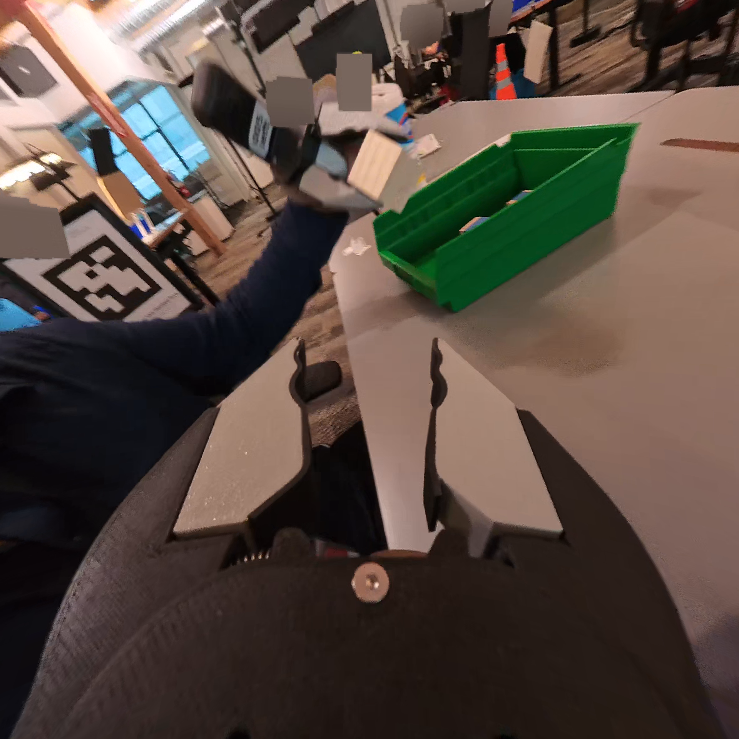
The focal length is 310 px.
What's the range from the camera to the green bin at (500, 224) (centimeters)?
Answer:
36.0 cm
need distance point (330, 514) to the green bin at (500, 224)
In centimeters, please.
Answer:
41.9 cm
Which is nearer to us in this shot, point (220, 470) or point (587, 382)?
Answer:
point (220, 470)
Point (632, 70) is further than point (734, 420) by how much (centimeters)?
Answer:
269.1 cm
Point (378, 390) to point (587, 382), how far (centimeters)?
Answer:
21.7 cm
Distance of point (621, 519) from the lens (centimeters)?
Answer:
6.3 cm
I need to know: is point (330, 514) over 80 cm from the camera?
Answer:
no
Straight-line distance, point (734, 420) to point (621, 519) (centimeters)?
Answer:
26.0 cm
